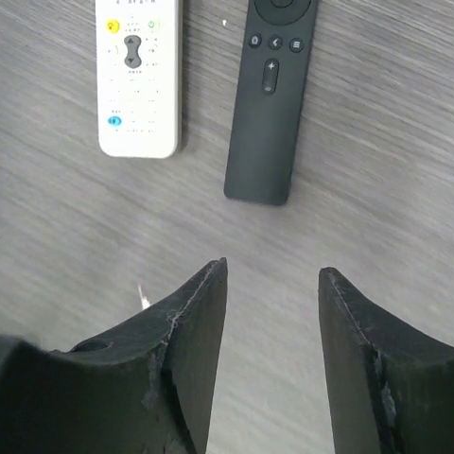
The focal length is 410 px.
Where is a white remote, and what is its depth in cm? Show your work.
Position in the image: (139, 24)
Endpoints: (97, 78), (180, 78)
Size in the image = 180 − 97 = 83 px
True size ≈ 5.0 cm
Depth = focal length × true size ÷ size in the image = 410 × 5.0 ÷ 83 = 24.7 cm
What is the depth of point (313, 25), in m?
0.223
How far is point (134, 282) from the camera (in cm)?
27.8
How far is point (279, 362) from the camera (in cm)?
26.7
